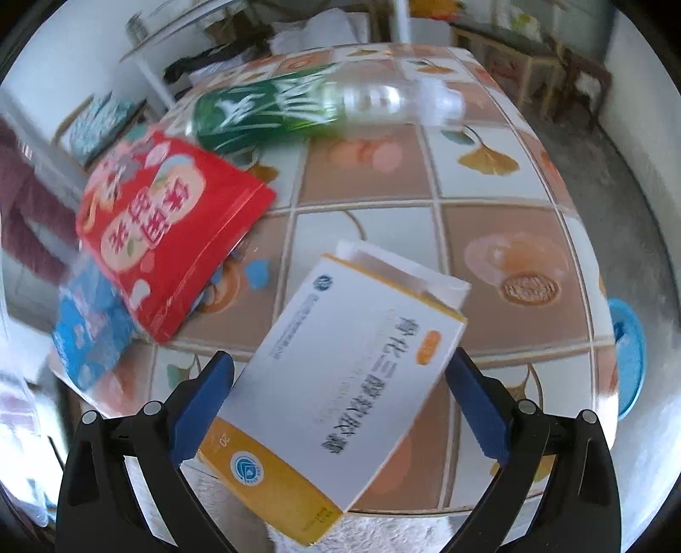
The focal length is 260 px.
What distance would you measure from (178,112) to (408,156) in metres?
0.471

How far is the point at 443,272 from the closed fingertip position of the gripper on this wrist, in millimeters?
72

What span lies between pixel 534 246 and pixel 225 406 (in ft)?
0.635

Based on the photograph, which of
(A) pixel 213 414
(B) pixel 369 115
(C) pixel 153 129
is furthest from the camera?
(C) pixel 153 129

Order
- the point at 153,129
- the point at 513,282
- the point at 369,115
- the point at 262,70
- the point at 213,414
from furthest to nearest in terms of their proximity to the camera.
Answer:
the point at 262,70 > the point at 153,129 > the point at 369,115 > the point at 513,282 > the point at 213,414

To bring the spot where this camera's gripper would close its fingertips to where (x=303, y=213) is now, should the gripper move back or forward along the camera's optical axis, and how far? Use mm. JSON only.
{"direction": "forward", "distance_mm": 45}

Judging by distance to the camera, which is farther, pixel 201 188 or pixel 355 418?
pixel 201 188

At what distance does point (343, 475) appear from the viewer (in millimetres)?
80

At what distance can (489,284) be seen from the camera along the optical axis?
0.128m

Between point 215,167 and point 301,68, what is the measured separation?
11.20 inches

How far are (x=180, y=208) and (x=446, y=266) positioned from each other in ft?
0.604

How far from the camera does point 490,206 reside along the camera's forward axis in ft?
0.485

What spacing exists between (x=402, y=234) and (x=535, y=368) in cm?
11.0

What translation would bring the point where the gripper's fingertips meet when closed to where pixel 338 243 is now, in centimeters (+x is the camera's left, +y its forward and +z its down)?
(0.1, 2.9, -5.9)

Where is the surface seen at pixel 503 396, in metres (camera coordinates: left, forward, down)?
(-0.056, 0.070, 0.039)

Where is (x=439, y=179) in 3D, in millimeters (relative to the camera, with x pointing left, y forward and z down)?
(-72, 164, -71)

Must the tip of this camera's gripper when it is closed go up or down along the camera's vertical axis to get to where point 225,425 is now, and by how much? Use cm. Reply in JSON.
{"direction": "down", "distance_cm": 2.7}

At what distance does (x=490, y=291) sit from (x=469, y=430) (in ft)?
0.245

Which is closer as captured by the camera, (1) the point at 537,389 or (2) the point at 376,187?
(1) the point at 537,389

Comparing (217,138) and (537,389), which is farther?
(217,138)

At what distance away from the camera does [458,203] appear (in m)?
0.153

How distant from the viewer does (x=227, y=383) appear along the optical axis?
0.101 metres

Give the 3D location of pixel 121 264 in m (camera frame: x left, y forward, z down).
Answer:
(0.165, 0.149, -0.013)

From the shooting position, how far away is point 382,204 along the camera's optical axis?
0.164 m

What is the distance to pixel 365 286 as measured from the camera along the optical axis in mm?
111

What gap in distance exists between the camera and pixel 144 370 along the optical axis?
0.483ft

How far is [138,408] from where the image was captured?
0.135 meters
